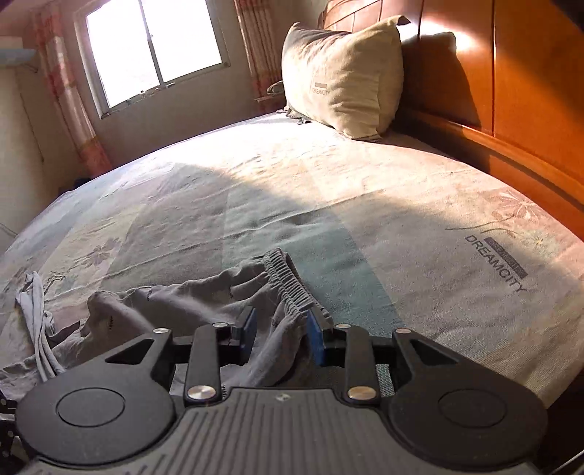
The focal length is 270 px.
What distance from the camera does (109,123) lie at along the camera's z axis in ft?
6.847

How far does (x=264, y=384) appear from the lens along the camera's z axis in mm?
184

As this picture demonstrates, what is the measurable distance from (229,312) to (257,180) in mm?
368

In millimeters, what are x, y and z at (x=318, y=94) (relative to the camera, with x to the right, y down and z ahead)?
(105, -465, 709)

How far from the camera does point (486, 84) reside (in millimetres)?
328

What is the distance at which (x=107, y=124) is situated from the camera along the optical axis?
2083 mm

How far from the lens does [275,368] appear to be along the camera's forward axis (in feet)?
0.623

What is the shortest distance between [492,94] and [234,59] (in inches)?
93.20

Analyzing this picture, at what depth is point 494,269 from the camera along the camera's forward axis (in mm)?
224

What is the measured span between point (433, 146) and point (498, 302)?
49.7cm

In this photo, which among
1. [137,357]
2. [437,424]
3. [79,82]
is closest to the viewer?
[437,424]

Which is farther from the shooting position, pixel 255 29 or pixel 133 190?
pixel 255 29

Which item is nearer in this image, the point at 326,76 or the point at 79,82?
the point at 326,76

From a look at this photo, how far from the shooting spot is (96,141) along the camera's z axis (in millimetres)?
2064

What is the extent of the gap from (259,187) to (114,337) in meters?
0.390

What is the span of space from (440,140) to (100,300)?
720mm

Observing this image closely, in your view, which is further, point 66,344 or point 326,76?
point 326,76

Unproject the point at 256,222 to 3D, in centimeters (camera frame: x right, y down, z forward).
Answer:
(-4.3, -4.6, 43.0)

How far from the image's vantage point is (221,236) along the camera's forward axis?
1.366ft

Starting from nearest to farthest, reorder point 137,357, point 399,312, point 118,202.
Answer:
point 137,357, point 399,312, point 118,202

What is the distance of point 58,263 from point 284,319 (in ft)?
2.140

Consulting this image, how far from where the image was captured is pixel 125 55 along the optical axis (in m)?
1.836

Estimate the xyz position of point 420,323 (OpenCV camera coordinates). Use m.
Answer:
(0.121, 0.063, 0.212)
